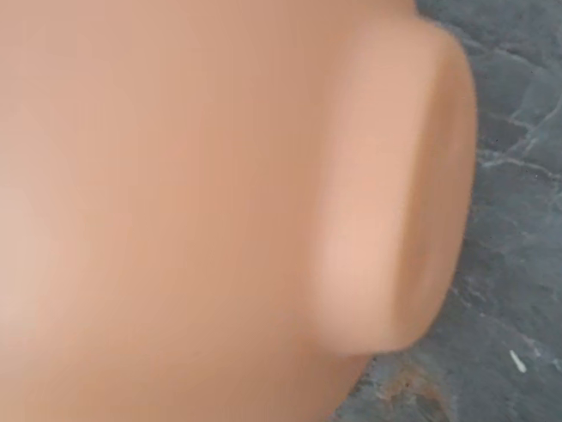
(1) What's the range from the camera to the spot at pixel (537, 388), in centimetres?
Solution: Approx. 12.7 cm.
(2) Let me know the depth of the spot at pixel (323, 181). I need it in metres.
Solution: Approx. 0.065 m.
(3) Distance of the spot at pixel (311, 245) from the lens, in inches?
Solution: Approx. 2.6 in.
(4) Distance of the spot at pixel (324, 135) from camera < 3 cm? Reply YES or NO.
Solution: NO.
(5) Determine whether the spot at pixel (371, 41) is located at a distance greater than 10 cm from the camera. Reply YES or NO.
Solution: NO.
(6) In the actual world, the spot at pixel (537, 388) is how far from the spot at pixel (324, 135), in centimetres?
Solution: Approx. 9.5 cm.
